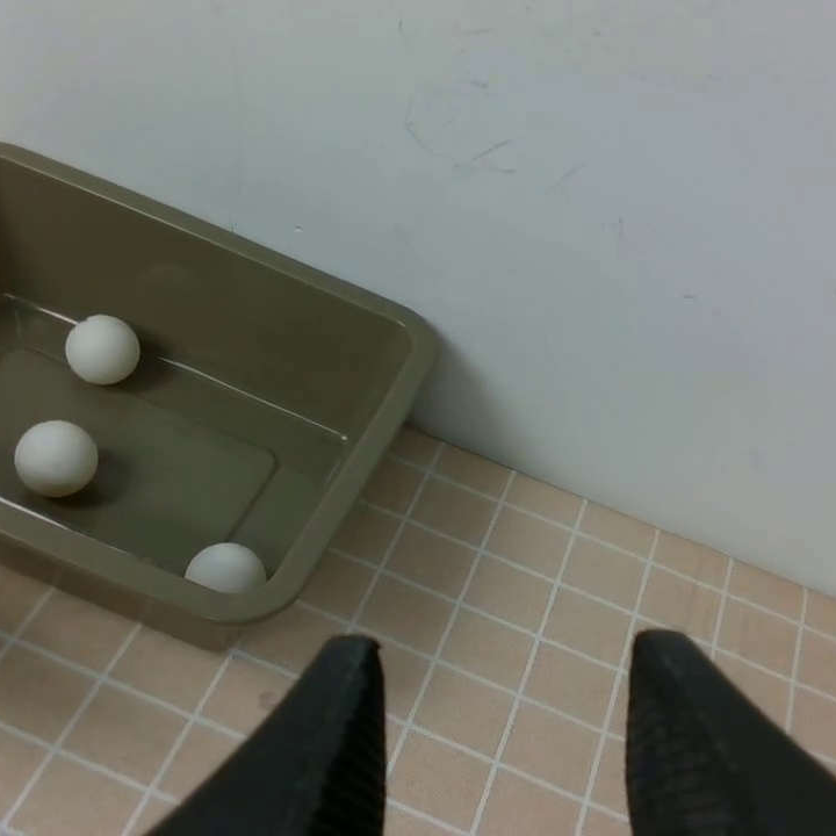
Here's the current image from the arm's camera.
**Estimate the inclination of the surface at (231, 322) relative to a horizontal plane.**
83 deg

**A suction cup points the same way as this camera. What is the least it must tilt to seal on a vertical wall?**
46 deg

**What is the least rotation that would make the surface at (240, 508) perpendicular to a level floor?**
89 deg

